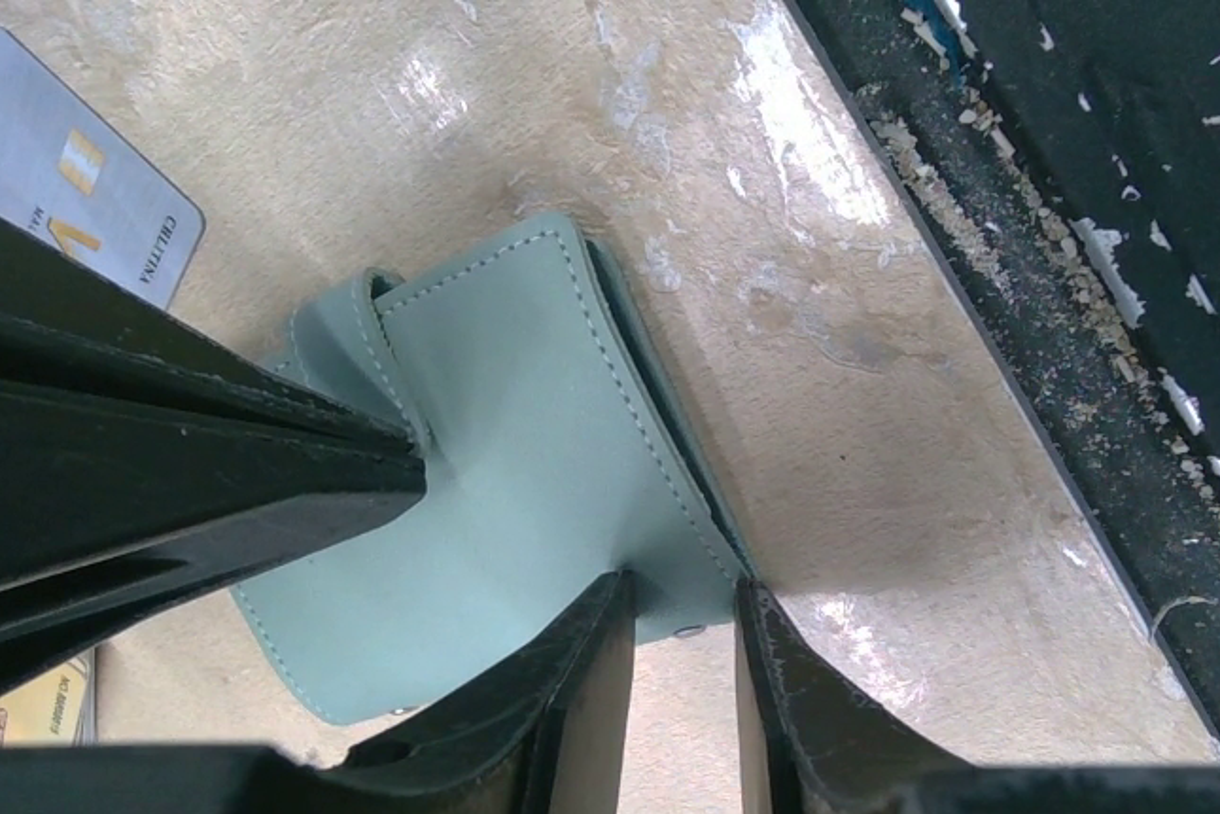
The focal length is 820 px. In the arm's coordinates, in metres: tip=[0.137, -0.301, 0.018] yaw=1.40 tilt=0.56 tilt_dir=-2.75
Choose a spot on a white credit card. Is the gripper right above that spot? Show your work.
White credit card: at (44, 165)
Spot straight below the gripper: (686, 590)
Gap right in the picture: about -0.141 m
Gap up in the picture: about 0.071 m
Picture right, in the arm's axes = (cos(yaw), sin(yaw)) = (cos(1.40), sin(1.40)) = (0.170, 0.985)
Picture up, in the arm's axes = (-sin(yaw), cos(yaw)) = (-0.985, 0.170)
Move = gap right * picture right + gap up * picture up = -0.141 * (0.170, 0.985) + 0.071 * (-0.985, 0.170) = (-0.094, -0.127) m
New position = tip + move = (0.137, -0.301) + (-0.094, -0.127) = (0.043, -0.428) m
Length of the move = sqrt((-0.094)^2 + (-0.127)^2) = 0.158 m
Lined up (within 0.02 m)? 0.158 >= 0.02, so no
